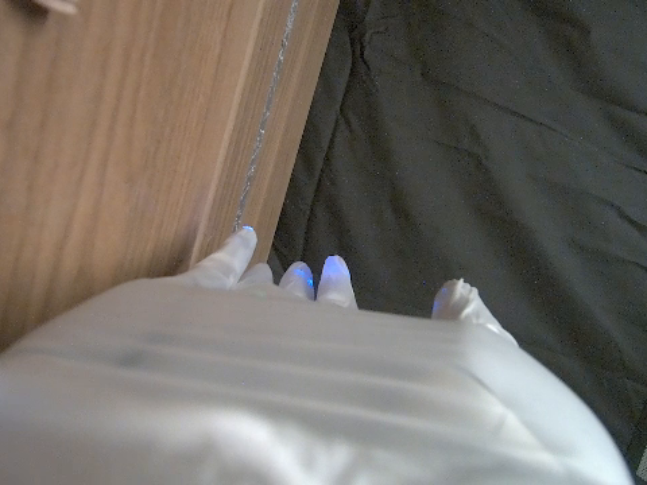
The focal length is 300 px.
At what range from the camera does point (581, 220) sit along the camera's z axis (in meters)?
0.578

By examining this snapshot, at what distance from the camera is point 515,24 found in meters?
0.565

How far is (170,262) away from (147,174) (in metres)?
0.061

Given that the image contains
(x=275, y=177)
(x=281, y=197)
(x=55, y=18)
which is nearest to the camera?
(x=55, y=18)

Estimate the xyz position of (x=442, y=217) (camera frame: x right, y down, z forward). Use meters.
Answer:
(0.221, -0.042, 0.564)

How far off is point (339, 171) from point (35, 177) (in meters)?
0.491

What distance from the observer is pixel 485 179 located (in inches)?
22.31

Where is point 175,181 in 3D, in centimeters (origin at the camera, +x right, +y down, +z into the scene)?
(-8.2, -3.1, 16.4)

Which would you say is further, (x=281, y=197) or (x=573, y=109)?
(x=573, y=109)

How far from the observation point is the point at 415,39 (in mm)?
555

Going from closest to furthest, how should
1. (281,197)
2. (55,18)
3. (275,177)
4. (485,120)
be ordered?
(55,18), (275,177), (281,197), (485,120)

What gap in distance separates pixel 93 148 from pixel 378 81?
538 mm

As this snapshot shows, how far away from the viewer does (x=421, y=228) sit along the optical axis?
1.846ft

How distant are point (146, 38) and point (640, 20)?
84.9 cm

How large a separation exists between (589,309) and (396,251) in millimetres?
386

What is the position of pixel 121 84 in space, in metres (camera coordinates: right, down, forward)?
(-0.074, -0.053, 0.109)

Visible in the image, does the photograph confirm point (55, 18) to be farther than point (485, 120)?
No

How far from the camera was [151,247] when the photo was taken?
0.513 feet

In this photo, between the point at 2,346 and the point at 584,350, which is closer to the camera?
the point at 2,346

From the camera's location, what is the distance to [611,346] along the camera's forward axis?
589mm

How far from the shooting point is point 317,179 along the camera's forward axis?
55.1cm

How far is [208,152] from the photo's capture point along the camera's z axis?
0.193 meters

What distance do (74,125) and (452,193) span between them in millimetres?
569
